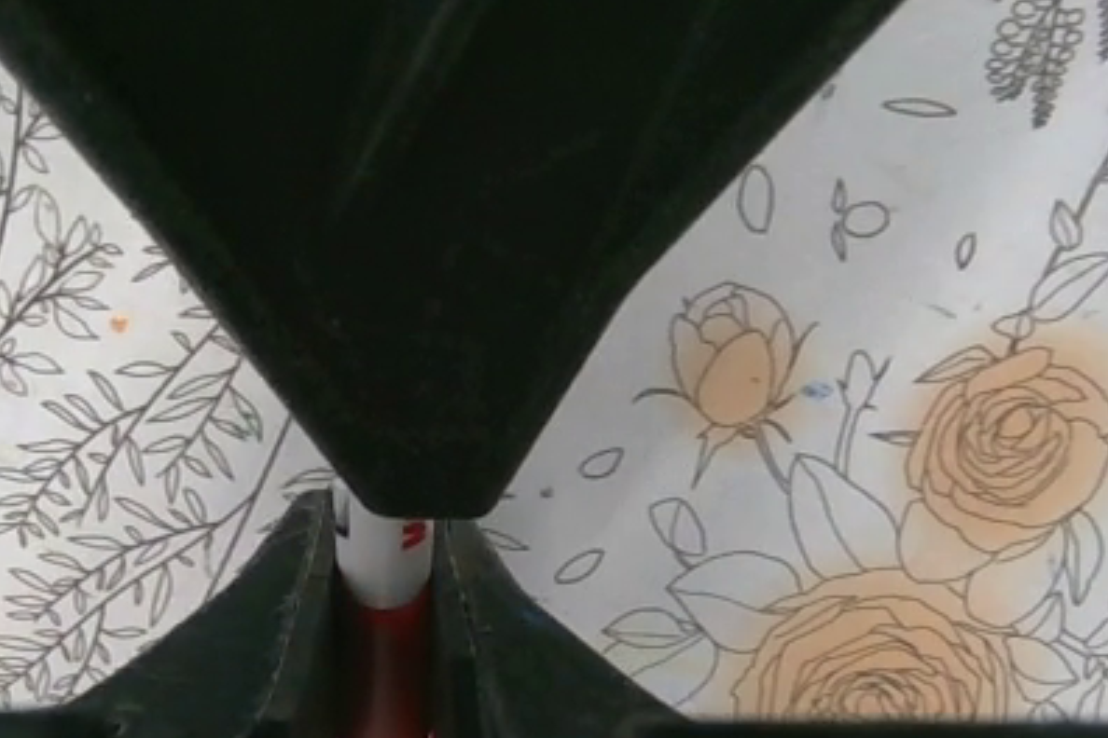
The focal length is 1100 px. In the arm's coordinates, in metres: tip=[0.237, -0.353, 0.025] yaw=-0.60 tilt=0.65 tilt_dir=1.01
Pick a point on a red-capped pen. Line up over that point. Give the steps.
Red-capped pen: pixel (384, 552)
Going straight down, the gripper lands at: (387, 520)
Gap right in the image ≈ 0.001 m
Gap up in the image ≈ 0.011 m (measured parallel to the ground, though from here the point appears below the landing spot)
Image right, in the arm's axes = (cos(yaw), sin(yaw)) = (cos(-0.60), sin(-0.60)) = (0.825, -0.565)
Image up, in the arm's axes = (-sin(yaw), cos(yaw)) = (0.565, 0.825)
Move = gap right × image right + gap up × image up = 0.001 × (0.825, -0.565) + 0.011 × (0.565, 0.825) = (0.007, 0.009) m
Goal = tip + move = (0.237, -0.353) + (0.007, 0.009) = (0.244, -0.344) m
Distance to move = √(0.007² + 0.009²) = 0.011 m
Lined up before the move (within 0.02 m)? 0.011 < 0.02, so yes
